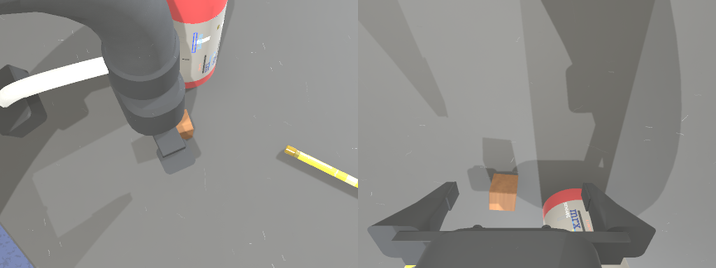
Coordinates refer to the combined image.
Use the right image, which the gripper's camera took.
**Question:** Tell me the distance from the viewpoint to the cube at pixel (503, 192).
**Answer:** 15.0cm.

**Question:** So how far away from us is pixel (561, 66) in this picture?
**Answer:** 12.2cm.

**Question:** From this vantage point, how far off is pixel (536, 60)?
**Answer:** 12.0cm.

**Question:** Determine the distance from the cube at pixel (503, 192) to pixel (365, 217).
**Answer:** 18.0cm.

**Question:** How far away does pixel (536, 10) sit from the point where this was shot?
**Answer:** 10.6cm.

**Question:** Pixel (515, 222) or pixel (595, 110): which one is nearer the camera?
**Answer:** Pixel (595, 110).

